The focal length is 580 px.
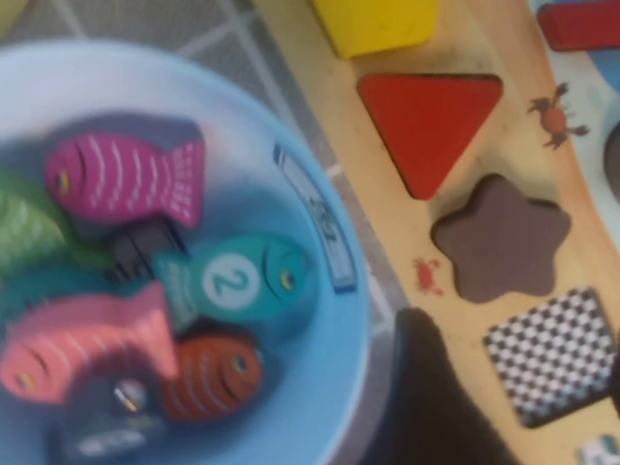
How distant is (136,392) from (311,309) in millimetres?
52

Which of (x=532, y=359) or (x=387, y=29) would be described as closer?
(x=387, y=29)

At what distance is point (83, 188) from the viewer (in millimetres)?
150

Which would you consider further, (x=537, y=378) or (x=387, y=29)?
(x=537, y=378)

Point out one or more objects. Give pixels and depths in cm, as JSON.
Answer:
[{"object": "board", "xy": [581, 194], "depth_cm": 15.7}, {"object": "red triangle", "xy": [426, 120], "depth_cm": 14.9}]

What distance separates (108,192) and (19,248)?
0.082ft

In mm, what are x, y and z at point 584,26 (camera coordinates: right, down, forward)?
(71, -54, 148)

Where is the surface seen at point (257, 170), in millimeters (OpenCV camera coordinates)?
(-12, -19, 158)

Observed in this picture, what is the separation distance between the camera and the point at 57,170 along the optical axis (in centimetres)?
15.0

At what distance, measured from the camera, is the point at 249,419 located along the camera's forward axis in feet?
0.54

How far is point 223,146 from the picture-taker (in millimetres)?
158

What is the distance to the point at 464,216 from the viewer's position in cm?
15.4

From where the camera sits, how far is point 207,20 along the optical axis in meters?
0.16

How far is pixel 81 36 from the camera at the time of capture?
15.7 centimetres

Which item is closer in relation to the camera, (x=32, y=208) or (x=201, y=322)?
(x=32, y=208)

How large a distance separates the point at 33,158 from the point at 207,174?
0.04m

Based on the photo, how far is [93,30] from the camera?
15.7cm
